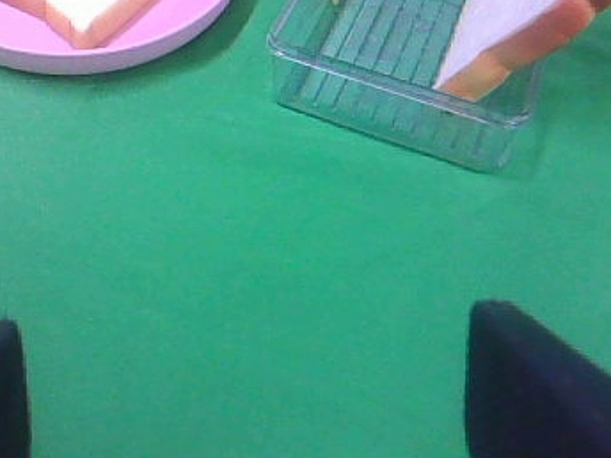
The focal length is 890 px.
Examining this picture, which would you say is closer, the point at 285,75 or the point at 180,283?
the point at 180,283

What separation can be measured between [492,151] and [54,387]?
239 millimetres

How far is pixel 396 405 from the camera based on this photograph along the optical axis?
38.3 centimetres

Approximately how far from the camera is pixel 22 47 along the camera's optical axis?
0.440 m

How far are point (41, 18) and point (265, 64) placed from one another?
128 mm

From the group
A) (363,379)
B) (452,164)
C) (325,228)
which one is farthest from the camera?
(452,164)

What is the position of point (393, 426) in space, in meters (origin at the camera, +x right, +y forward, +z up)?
(0.035, 0.378, -0.080)

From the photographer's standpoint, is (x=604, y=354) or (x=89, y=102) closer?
(x=604, y=354)

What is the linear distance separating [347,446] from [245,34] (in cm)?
24.2

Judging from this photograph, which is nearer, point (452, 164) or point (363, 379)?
point (363, 379)

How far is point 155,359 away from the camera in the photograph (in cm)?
38.1

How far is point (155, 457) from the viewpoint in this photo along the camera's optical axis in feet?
1.177

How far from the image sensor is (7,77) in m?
0.461

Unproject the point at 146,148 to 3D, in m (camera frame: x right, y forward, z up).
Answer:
(-0.081, 0.445, 0.041)

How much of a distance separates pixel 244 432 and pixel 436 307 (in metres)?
0.105

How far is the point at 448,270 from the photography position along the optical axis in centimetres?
42.4

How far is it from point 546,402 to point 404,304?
31.3 cm

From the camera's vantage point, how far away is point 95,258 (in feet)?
1.330

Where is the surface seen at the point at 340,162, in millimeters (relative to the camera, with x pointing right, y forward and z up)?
(18, 454, 34)

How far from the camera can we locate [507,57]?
0.444m

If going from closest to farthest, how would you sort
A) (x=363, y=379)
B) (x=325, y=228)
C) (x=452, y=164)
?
1. (x=363, y=379)
2. (x=325, y=228)
3. (x=452, y=164)

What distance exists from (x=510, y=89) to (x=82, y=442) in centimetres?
27.5

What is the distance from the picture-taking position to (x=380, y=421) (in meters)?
0.379
